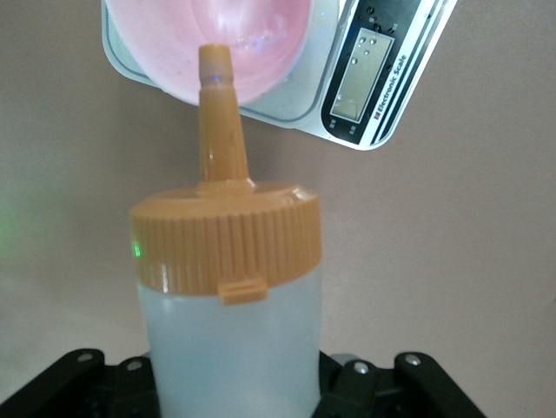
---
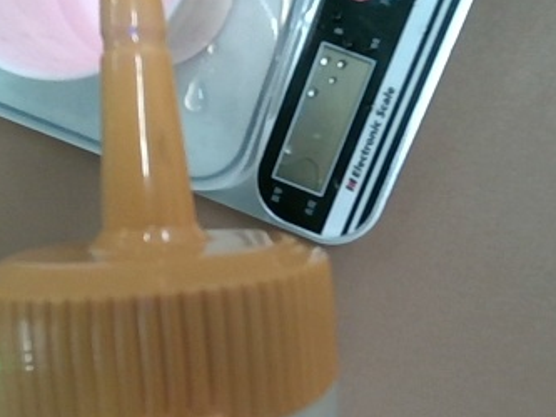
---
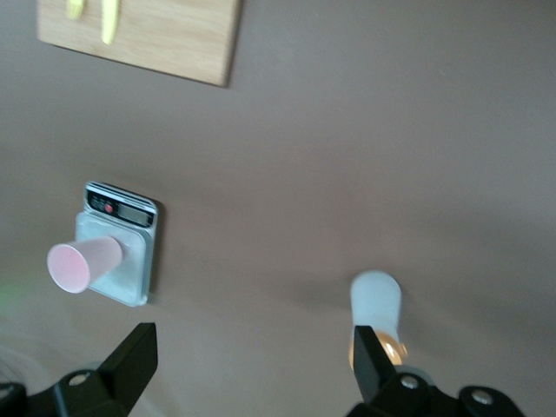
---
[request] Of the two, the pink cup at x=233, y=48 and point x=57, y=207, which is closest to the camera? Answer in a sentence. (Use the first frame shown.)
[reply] Out of the pink cup at x=233, y=48 and point x=57, y=207, closest to the camera is the pink cup at x=233, y=48.
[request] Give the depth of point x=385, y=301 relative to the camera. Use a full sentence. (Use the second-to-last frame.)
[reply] The distance from the camera to point x=385, y=301 comes out to 279 mm.
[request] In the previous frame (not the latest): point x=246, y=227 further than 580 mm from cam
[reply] No.
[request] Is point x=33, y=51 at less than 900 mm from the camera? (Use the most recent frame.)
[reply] Yes.
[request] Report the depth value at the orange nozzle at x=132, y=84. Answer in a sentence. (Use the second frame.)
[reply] The distance from the camera to the orange nozzle at x=132, y=84 is 200 mm.
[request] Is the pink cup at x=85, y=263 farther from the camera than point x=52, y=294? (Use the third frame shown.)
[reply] No.
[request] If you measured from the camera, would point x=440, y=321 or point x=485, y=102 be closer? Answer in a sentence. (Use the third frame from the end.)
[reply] Of point x=485, y=102 and point x=440, y=321, the one nearer the lens is point x=485, y=102.
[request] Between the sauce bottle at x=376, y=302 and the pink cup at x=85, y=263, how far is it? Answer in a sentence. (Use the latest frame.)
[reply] Measured point to point, the pink cup at x=85, y=263 and the sauce bottle at x=376, y=302 are 408 mm apart.
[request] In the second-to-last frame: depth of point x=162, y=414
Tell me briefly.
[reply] The picture puts point x=162, y=414 at a depth of 72 mm.
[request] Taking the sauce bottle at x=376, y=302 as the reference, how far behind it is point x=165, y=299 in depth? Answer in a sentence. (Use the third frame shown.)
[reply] Compared with the sauce bottle at x=376, y=302, point x=165, y=299 is farther from the lens by 196 mm.
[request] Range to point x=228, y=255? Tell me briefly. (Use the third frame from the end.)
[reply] The range from the camera to point x=228, y=255 is 72 mm.
